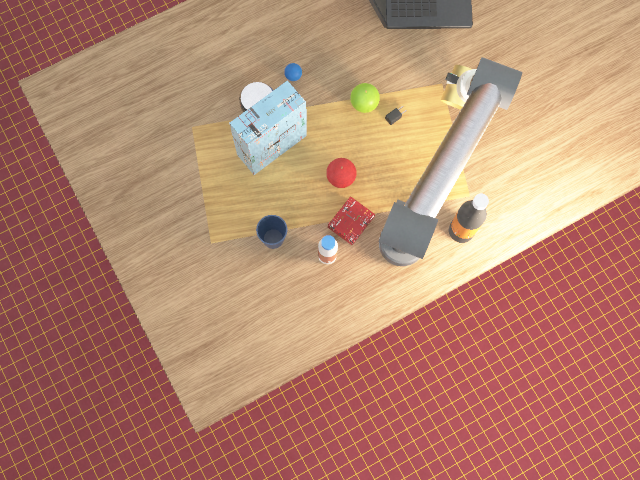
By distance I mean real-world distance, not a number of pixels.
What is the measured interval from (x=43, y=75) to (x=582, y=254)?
5.514ft

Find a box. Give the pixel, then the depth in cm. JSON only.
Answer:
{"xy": [270, 127], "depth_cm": 177.3}

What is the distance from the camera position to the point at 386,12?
2046 millimetres

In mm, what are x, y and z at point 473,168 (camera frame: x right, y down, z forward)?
(360, -168, 1963)

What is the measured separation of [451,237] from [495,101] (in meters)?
0.385

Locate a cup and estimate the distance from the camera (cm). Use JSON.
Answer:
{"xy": [272, 231], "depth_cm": 191.4}

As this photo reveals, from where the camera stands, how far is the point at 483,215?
1763 millimetres

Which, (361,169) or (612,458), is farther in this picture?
(612,458)

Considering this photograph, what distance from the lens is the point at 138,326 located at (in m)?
2.572

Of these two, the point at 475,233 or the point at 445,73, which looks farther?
the point at 445,73

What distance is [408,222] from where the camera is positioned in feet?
4.937

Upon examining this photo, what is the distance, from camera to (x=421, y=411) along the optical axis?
2516 millimetres

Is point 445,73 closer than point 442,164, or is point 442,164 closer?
point 442,164

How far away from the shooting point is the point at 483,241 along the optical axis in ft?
6.294

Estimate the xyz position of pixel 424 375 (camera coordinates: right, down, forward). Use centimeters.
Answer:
(31.7, 41.2, 254.3)

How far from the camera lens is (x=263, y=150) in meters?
1.855

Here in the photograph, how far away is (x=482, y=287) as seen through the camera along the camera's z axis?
2614mm

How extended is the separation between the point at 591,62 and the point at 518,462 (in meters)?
1.181

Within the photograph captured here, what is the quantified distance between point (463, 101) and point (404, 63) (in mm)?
218
